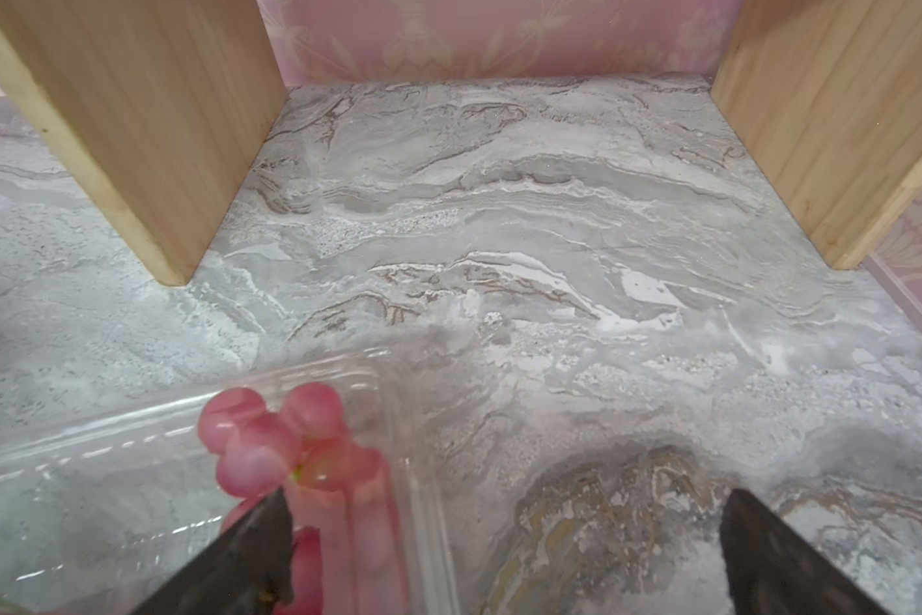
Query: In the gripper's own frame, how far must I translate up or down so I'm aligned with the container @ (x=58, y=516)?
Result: down: 2.7 in
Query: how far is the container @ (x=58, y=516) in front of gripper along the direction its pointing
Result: about 1.9 in
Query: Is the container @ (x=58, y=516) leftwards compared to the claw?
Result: yep
